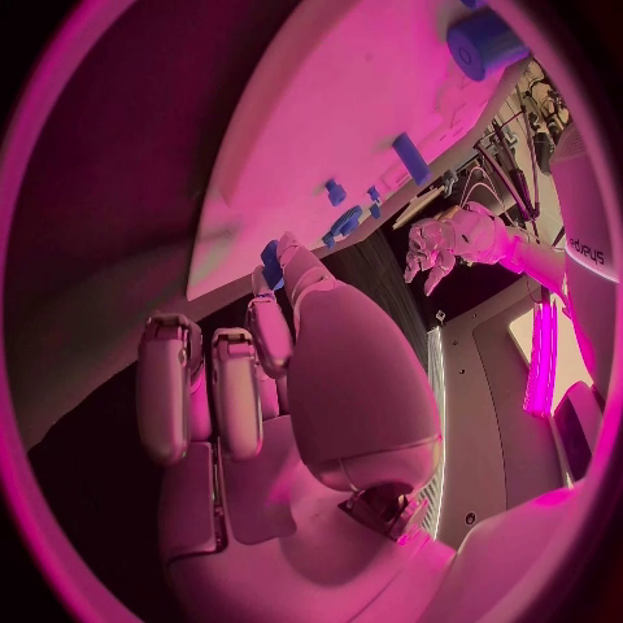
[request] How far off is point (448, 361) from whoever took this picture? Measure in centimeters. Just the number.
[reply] 174.3
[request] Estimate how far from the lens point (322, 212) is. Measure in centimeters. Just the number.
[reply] 19.5
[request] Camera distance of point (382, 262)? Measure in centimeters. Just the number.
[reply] 191.9
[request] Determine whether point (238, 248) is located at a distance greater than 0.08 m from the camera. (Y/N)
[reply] Y.
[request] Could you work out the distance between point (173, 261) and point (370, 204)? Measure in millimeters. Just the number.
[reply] 320
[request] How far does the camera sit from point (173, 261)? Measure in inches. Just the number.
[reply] 4.0
